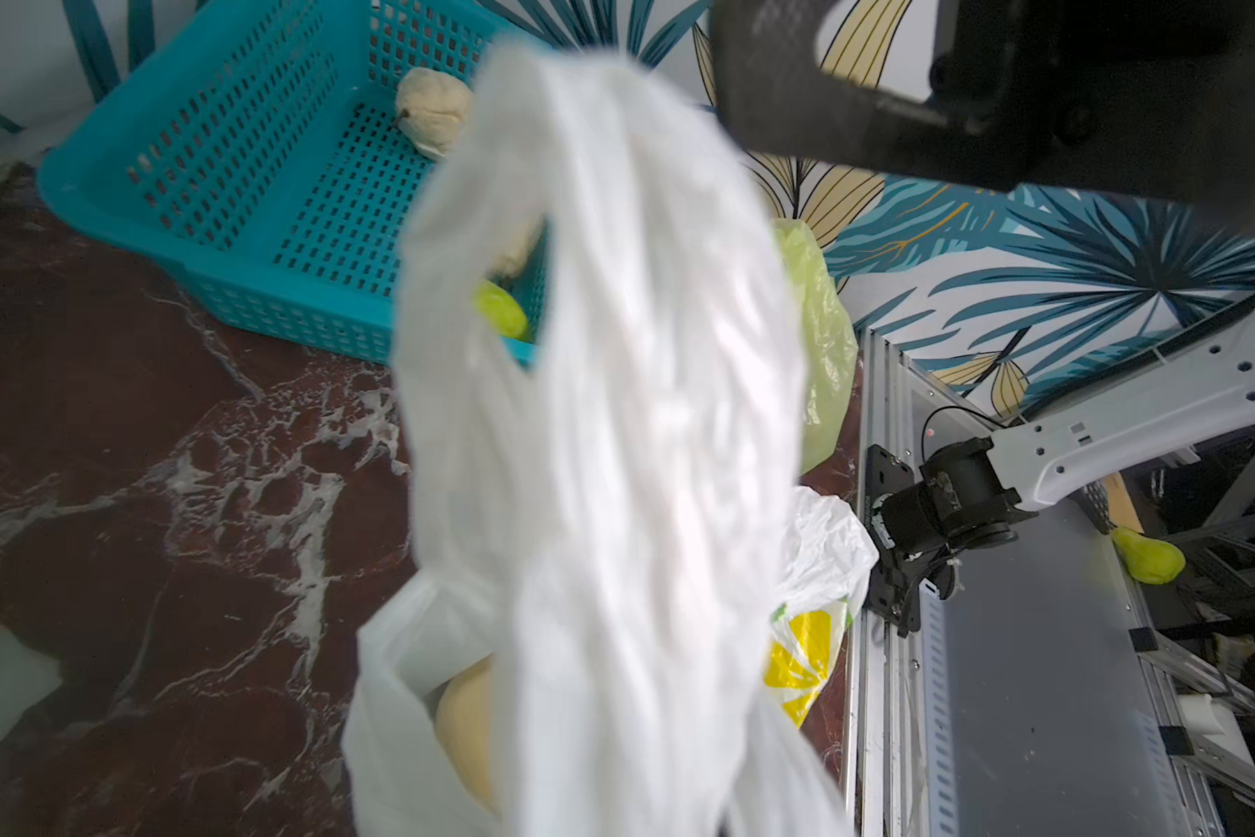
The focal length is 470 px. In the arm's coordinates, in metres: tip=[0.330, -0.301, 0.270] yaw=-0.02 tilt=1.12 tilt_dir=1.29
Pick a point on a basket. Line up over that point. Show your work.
Basket: pixel (244, 167)
Going straight down, the gripper lands at: (474, 728)
Gap right in the picture ≈ -0.228 m
Gap up in the picture ≈ 0.309 m
Picture right, in the arm's axes = (cos(yaw), sin(yaw)) = (cos(-0.02), sin(-0.02)) = (1.000, -0.020)
Picture up, in the arm's axes = (-sin(yaw), cos(yaw)) = (0.020, 1.000)
Move = gap right × picture right + gap up × picture up = -0.228 × (1.000, -0.020) + 0.309 × (0.020, 1.000) = (-0.222, 0.314) m
Goal = tip + move = (0.330, -0.301) + (-0.222, 0.314) = (0.108, 0.013) m
Distance to move = √((-0.222)² + 0.314²) = 0.385 m
Lined up before moving (within 0.02 m)? 0.385 ≥ 0.02, so no
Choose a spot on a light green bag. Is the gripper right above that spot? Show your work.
Light green bag: pixel (830, 338)
Going straight down, the gripper lands at: (474, 728)
Gap right in the picture ≈ 0.179 m
Gap up in the picture ≈ 0.230 m
Picture right, in the arm's axes = (cos(yaw), sin(yaw)) = (cos(-0.02), sin(-0.02)) = (1.000, -0.020)
Picture up, in the arm's axes = (-sin(yaw), cos(yaw)) = (0.020, 1.000)
Move = gap right × picture right + gap up × picture up = 0.179 × (1.000, -0.020) + 0.230 × (0.020, 1.000) = (0.184, 0.226) m
Goal = tip + move = (0.330, -0.301) + (0.184, 0.226) = (0.514, -0.075) m
Distance to move = √(0.184² + 0.226²) = 0.291 m
Lined up (within 0.02 m)? 0.291 ≥ 0.02, so no
